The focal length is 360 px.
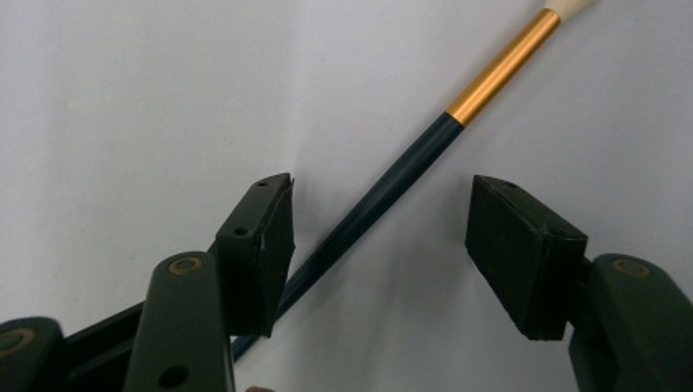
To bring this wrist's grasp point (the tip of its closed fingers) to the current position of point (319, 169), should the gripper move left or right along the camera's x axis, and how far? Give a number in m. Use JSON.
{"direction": "left", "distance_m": 0.018}

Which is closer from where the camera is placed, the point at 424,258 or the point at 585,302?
the point at 585,302

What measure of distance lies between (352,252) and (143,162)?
7.5 cm

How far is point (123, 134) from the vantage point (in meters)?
0.116

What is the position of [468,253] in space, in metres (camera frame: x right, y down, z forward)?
(0.037, 0.018, 0.108)

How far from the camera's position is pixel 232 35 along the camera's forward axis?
0.107 meters

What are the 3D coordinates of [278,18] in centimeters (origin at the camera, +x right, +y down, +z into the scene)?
(-2.0, -5.3, 10.5)

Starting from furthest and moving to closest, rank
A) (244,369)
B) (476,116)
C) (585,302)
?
(244,369), (476,116), (585,302)

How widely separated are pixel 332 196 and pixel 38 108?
0.341 ft

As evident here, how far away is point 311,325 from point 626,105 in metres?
0.115

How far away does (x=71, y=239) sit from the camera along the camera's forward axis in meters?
0.125

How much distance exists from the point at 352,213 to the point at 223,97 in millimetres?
54

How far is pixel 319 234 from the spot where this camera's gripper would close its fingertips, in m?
0.021

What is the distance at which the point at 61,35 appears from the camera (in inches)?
4.47

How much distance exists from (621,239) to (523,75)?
5.6cm

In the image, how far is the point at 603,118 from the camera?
9.9 cm

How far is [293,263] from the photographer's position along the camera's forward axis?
0.381 ft

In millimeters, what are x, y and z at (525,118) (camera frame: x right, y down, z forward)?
(51, -22, 101)

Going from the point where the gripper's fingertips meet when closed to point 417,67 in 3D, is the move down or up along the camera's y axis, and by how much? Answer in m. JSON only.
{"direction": "up", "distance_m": 0.039}

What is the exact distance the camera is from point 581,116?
0.099 meters

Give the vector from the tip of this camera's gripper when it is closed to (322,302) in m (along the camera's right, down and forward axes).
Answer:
(-0.018, 0.033, 0.005)

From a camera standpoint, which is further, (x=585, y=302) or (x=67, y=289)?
(x=67, y=289)

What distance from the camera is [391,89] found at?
4.10 inches

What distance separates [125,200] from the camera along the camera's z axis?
120 millimetres

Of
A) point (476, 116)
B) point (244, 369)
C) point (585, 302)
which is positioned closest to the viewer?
point (585, 302)

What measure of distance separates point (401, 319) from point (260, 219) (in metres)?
0.065

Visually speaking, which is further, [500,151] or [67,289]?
[67,289]
